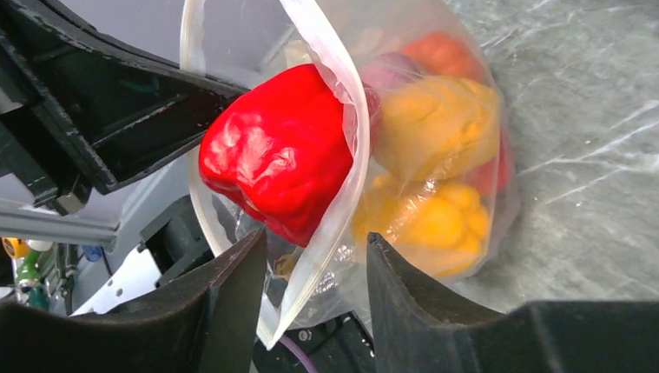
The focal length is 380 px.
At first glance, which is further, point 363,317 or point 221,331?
point 363,317

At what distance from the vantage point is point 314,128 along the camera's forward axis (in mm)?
157

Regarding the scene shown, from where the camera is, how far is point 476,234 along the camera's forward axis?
23.3 cm

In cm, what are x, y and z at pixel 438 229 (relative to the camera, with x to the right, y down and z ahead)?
(6.5, 2.6, 22.3)

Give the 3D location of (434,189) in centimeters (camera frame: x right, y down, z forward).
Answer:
(6.2, 0.2, 22.2)

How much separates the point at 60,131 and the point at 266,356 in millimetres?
317

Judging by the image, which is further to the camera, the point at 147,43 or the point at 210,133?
the point at 147,43

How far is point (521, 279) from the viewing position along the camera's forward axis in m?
0.29

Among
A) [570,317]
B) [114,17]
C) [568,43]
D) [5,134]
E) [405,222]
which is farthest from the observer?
[114,17]

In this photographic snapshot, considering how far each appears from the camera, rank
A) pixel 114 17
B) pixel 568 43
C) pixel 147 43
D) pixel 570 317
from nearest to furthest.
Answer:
pixel 570 317
pixel 568 43
pixel 114 17
pixel 147 43

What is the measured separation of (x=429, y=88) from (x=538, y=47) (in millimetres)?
177

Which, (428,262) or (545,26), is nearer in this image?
(428,262)

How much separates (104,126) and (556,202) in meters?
0.31

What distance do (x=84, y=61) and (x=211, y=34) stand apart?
0.220 ft

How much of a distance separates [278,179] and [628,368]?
129 mm

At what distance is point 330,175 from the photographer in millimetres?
154

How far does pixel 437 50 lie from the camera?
286 mm

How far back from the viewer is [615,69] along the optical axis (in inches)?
11.57

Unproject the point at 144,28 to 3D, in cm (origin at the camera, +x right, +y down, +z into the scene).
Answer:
(-22.5, -19.2, 45.8)

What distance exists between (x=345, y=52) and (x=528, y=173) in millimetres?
224

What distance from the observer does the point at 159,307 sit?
0.238ft

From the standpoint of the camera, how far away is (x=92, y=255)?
616mm

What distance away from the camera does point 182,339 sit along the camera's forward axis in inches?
2.58
